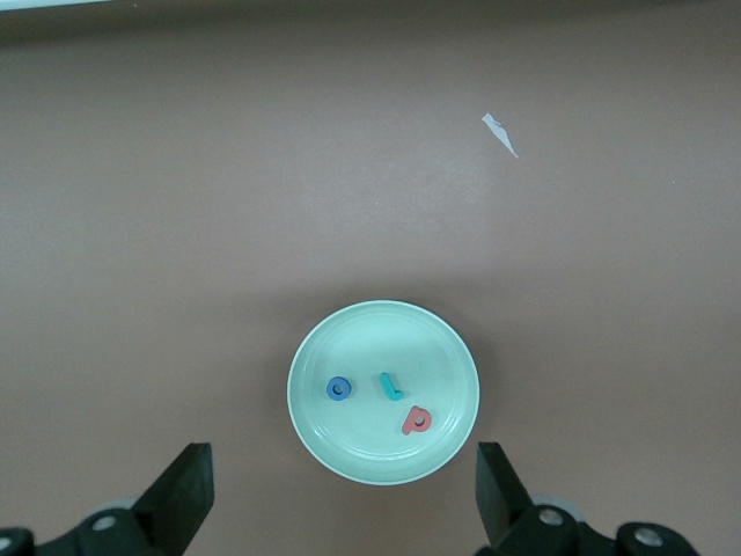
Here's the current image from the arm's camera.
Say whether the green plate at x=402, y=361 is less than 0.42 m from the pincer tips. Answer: Yes
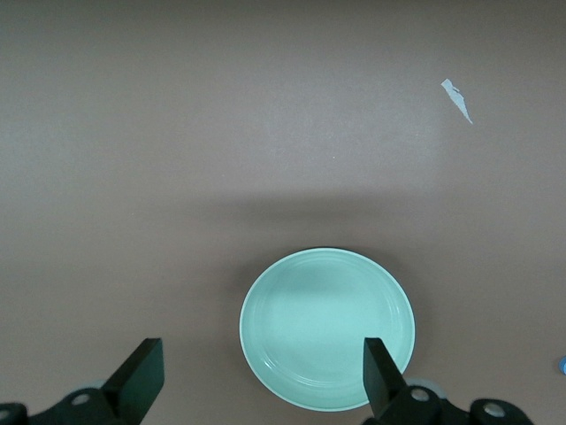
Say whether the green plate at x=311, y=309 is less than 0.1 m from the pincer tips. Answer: No
